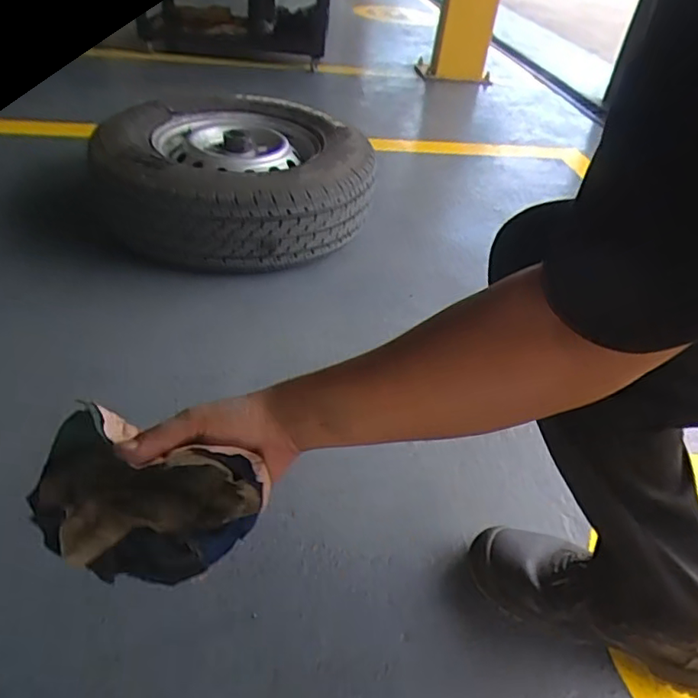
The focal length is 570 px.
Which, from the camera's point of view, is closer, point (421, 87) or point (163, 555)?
point (163, 555)

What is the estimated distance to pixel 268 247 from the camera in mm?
1141

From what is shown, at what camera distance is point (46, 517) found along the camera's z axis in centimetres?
39.5

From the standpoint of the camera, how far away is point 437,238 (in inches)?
54.67

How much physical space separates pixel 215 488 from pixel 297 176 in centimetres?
84.4

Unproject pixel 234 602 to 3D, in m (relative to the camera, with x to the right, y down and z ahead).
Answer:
(-0.134, 0.295, 0.661)

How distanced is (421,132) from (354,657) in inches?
81.74

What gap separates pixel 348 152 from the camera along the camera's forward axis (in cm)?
126.1

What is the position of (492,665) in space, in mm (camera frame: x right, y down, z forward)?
(162, 357, 639)

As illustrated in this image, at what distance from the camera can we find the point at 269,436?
44.5cm

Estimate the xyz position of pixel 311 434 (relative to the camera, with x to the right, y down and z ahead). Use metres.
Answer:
(-0.029, 0.068, 0.449)

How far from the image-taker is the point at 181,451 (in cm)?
42.0

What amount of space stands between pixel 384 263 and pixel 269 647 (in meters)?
0.875

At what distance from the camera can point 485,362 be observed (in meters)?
0.403

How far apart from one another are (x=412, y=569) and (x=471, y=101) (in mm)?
2167

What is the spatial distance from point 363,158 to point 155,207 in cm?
46.9

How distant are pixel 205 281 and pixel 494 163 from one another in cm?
110.0

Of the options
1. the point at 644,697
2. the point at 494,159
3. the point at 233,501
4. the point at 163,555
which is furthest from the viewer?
the point at 494,159

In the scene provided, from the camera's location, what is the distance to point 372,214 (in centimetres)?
132.2

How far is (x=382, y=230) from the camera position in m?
1.335

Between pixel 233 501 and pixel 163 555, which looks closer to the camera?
pixel 163 555

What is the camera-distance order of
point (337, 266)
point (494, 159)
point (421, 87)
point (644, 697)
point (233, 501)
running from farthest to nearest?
point (421, 87), point (494, 159), point (337, 266), point (644, 697), point (233, 501)

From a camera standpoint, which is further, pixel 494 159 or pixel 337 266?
pixel 494 159
